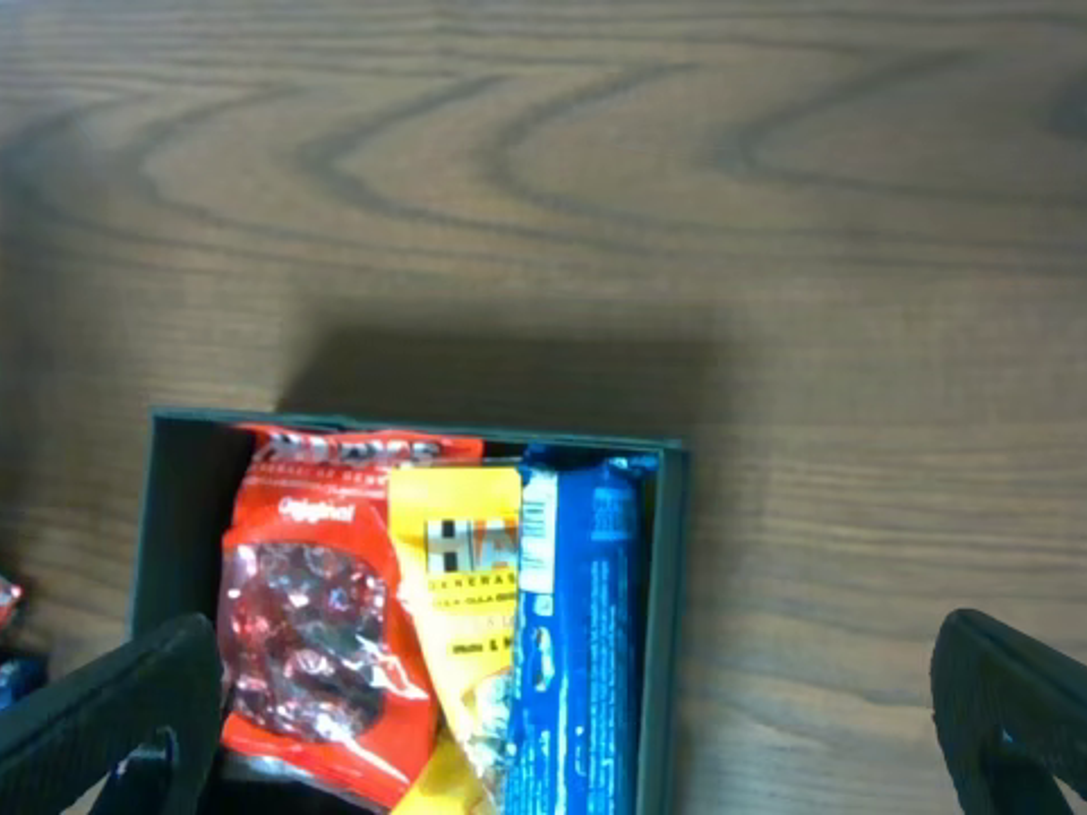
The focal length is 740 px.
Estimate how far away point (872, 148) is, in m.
0.305
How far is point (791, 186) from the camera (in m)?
0.311
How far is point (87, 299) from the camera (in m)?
0.381
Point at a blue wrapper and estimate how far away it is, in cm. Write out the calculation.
Position in the image: (576, 655)
Endpoints: (518, 636), (635, 641)
Apparent size = √((635 − 518)² + (641 − 636)²) = 117 px
True size ≈ 3.9 cm
Distance = focal length × true size / apparent size = 740 × 3.9 / 117 = 24.7 cm
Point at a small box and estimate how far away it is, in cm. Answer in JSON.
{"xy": [198, 440], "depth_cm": 29.4}
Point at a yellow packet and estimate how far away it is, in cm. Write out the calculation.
Position in the image: (454, 505)
Endpoints: (454, 467), (454, 736)
Apparent size = 736 − 467 = 269 px
True size ≈ 9.9 cm
Distance = focal length × true size / apparent size = 740 × 9.9 / 269 = 27.2 cm
